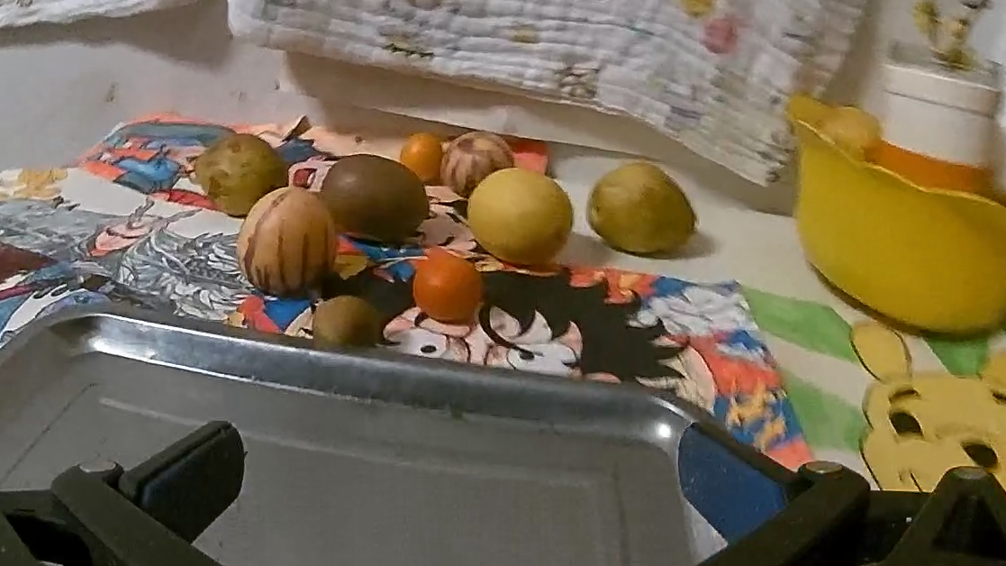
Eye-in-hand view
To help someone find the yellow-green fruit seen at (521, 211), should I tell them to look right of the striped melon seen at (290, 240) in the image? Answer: Yes
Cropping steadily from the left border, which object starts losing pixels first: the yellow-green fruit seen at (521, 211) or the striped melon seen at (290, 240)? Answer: The striped melon
